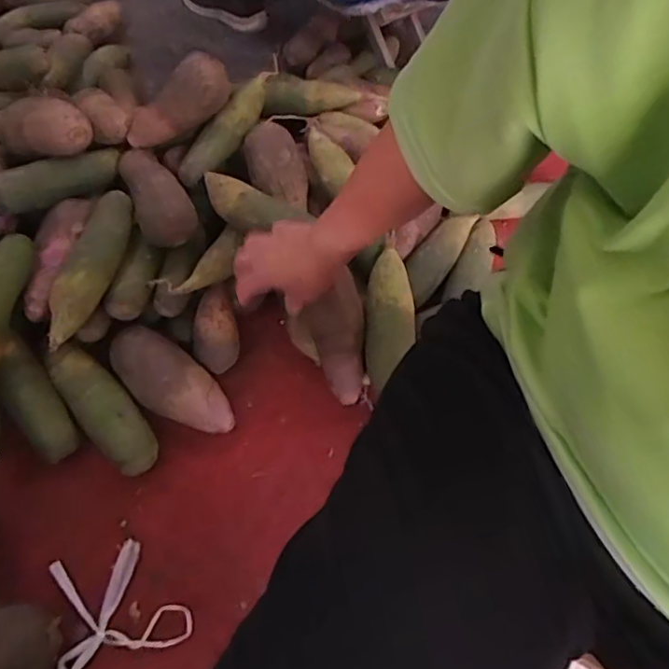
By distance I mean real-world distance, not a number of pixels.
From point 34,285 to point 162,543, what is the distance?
12.79 inches

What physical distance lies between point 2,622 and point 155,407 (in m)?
0.243

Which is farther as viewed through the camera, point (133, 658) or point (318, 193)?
point (318, 193)

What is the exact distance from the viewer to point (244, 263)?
602 mm

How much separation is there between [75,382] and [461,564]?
51.8 centimetres

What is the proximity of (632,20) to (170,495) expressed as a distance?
63.0 centimetres

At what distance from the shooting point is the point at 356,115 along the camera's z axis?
0.854 metres

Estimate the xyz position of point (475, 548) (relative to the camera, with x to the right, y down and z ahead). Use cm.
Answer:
(7.4, 11.2, 32.5)

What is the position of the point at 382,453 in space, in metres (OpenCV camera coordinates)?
(0.028, 0.071, 0.364)

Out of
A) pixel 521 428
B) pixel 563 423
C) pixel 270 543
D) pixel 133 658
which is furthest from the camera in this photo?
pixel 270 543

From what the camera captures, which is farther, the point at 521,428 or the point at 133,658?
the point at 133,658

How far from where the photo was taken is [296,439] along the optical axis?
70.8 cm

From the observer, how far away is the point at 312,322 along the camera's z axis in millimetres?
706

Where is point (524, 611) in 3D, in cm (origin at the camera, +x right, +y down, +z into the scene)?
(9.3, 13.4, 30.5)

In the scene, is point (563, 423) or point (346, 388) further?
point (346, 388)

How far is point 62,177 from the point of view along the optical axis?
2.341 ft

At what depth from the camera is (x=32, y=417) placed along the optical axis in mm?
631

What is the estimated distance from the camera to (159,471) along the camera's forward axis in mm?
676

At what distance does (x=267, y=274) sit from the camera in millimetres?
563

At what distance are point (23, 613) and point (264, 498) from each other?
25.1 centimetres

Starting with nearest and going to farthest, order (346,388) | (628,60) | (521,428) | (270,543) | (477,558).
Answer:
(628,60) → (477,558) → (521,428) → (270,543) → (346,388)

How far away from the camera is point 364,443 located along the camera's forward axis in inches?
14.49

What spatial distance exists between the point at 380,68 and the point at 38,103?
647mm
